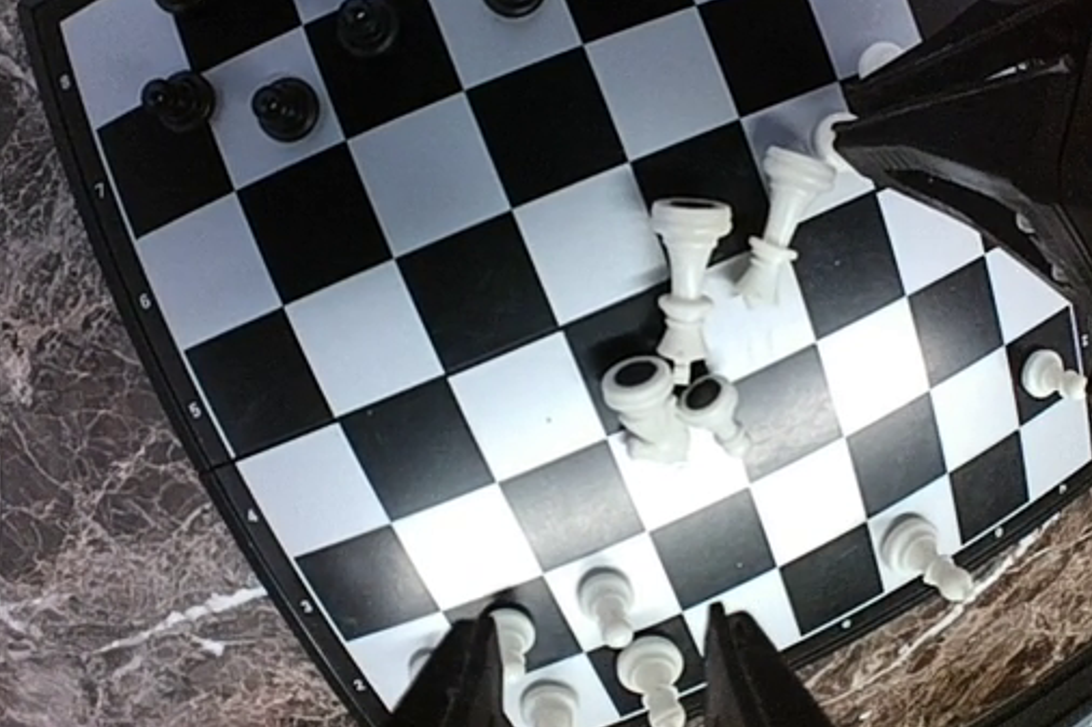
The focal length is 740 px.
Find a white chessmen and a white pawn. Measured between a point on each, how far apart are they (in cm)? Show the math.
White chessmen: pixel (799, 177), depth ≈ 17.4 cm
White pawn: pixel (650, 663), depth ≈ 19.3 cm
Gap across the image ≈ 14.1 cm
Depth gap = 19.3 - 17.4 = 1.9 cm
Straight-line distance = √(gap across the image² + depth gap²) = √(14.1² + 1.9²) = 14.2 cm
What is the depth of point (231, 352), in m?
0.176
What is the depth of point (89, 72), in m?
0.162
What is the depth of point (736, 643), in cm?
8.1
